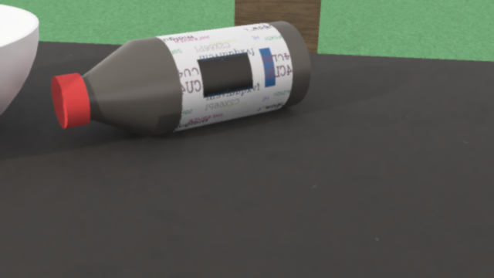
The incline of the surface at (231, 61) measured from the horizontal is 56°.
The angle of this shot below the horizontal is 25°.
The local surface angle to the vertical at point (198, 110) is 17°.
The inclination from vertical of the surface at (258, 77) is 10°.
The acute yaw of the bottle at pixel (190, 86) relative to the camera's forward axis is 58°.
